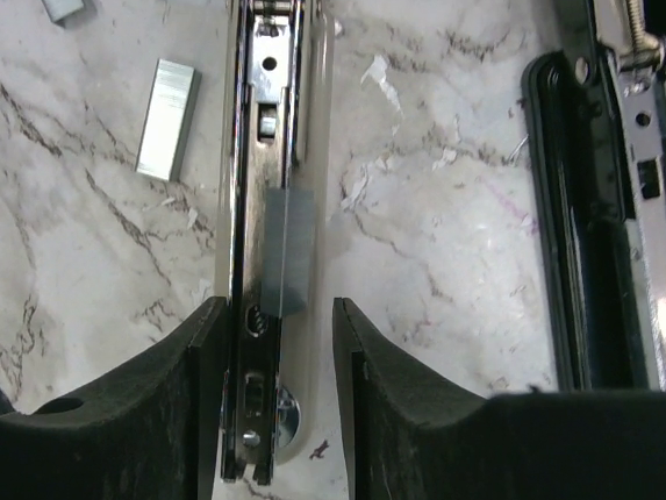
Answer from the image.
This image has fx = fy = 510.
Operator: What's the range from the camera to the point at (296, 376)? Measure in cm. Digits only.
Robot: 14.6
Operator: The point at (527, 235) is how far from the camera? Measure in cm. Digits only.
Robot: 16.7
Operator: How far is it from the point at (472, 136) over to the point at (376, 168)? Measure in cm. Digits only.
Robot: 3.2
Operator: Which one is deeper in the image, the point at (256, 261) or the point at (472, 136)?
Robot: point at (472, 136)
